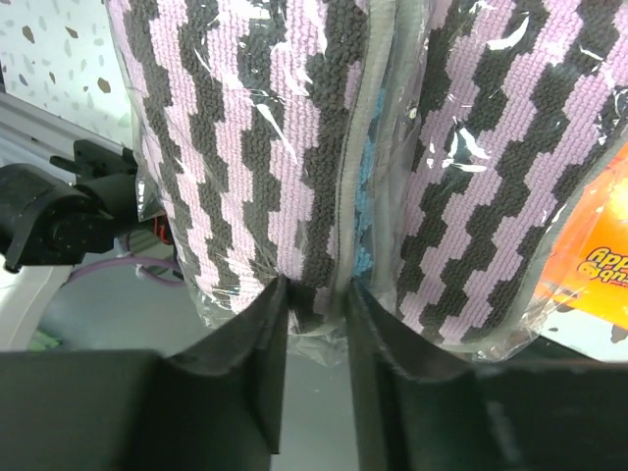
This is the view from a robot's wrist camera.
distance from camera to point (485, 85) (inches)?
5.0in.
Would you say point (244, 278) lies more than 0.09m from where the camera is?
Yes.
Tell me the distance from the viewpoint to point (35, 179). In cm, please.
31.4cm.
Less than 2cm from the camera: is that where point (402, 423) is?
No.
